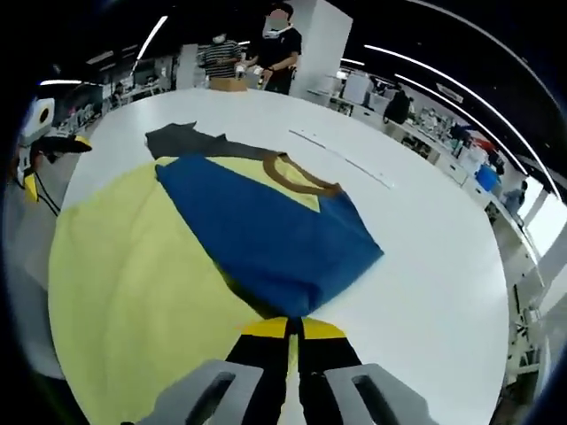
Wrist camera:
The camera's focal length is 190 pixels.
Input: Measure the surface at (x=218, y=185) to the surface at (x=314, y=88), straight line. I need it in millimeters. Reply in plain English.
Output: The distance from the surface at (x=218, y=185) to the surface at (x=314, y=88) is 2792 millimeters.
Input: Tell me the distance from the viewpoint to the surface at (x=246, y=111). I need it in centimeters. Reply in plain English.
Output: Seen from the camera, the surface at (x=246, y=111) lies at a depth of 53.7 centimeters.
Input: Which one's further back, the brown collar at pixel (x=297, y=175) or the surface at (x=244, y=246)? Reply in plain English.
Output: Checking the brown collar at pixel (x=297, y=175) against the surface at (x=244, y=246), the farther from the camera turns out to be the brown collar at pixel (x=297, y=175).
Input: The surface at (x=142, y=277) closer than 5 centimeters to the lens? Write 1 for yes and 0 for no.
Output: 0
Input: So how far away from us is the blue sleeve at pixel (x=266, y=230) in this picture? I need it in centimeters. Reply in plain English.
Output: Looking through the camera, the blue sleeve at pixel (x=266, y=230) is about 18.5 centimeters away.
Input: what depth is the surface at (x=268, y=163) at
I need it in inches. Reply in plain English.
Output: Along the camera's viewing axis, the surface at (x=268, y=163) is 11.3 inches out.
